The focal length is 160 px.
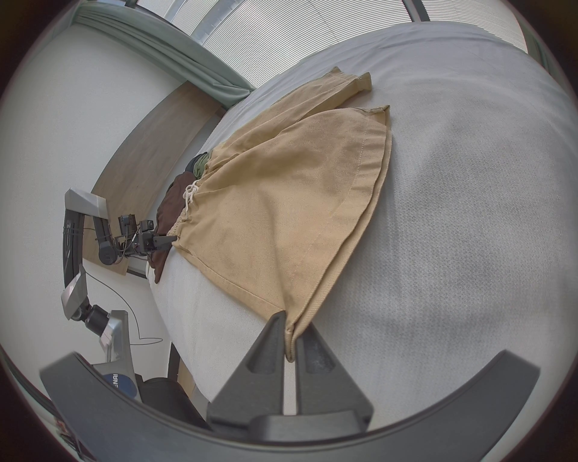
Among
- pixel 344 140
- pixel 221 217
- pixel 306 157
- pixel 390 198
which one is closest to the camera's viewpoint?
pixel 390 198

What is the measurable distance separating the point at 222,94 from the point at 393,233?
1457 millimetres

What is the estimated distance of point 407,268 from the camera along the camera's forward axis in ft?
0.259

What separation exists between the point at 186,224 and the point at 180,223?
51mm

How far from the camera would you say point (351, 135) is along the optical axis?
124mm

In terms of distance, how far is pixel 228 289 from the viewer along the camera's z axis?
16.3cm

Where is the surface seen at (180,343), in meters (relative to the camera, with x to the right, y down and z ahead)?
(-0.192, 0.199, 0.208)

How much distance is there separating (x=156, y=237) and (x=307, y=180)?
0.427 m

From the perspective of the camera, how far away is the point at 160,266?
16.45 inches

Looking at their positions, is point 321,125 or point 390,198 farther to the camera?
point 321,125

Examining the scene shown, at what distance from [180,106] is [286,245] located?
1.432 metres

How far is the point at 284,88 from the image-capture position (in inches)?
16.64

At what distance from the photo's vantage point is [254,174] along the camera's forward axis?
20.3cm

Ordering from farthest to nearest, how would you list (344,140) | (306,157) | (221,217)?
(221,217) → (306,157) → (344,140)

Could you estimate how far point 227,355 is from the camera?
13.5cm

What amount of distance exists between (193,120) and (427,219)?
144.2 cm

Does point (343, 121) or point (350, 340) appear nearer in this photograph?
point (350, 340)

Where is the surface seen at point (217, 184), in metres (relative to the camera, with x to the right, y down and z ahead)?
(-0.124, -0.084, 0.257)

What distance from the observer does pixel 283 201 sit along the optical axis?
0.501 ft

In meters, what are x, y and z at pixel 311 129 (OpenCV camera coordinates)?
(0.026, -0.112, 0.151)

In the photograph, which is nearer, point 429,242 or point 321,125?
point 429,242

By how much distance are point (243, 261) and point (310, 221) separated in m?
0.087

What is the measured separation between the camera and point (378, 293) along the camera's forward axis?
84 millimetres
